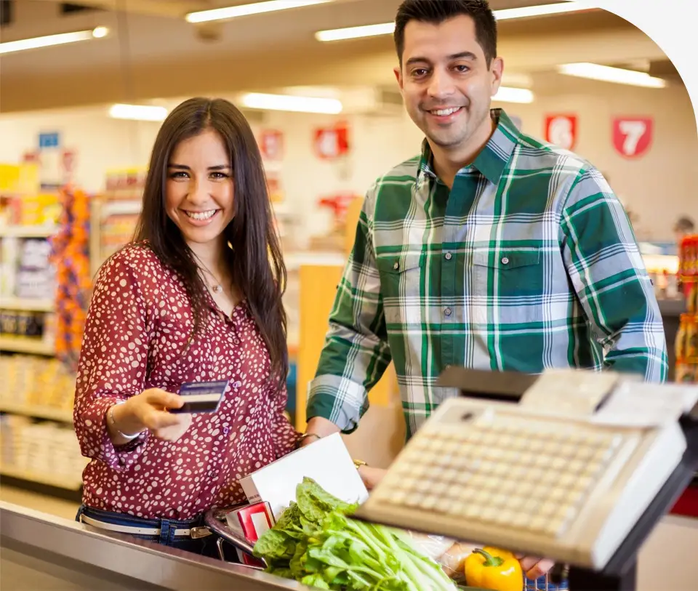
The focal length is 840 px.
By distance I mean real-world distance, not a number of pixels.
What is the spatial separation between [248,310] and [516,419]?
1.08 m

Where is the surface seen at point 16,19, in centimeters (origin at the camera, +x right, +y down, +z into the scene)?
(-299, -248, 758)

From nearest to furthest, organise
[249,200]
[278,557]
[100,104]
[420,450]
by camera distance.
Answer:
[420,450], [278,557], [249,200], [100,104]

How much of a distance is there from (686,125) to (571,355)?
7811 mm

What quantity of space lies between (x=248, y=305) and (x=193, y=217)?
0.26 metres

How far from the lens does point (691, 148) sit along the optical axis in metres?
9.04

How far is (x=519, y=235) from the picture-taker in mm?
2004

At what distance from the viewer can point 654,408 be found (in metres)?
0.97

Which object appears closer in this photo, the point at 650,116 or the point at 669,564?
the point at 669,564

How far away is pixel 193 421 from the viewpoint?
72.3 inches

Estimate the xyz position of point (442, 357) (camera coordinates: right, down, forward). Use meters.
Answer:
(0.23, 0.15, 2.10)

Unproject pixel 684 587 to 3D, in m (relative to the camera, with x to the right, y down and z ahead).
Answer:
(1.39, 1.21, 3.48)

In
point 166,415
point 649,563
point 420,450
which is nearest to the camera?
point 420,450

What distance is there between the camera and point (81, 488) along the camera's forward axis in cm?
601

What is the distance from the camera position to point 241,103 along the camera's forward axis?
28.7 feet

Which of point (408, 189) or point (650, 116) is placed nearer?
point (408, 189)

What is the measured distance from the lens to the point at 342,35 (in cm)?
741

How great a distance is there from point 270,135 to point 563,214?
9.93 m

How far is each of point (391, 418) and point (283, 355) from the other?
2.93 ft

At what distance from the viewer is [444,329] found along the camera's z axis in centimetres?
209

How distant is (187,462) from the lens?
1.83 m

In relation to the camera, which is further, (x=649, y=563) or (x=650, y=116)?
(x=650, y=116)

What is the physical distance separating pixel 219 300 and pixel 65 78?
7.45m
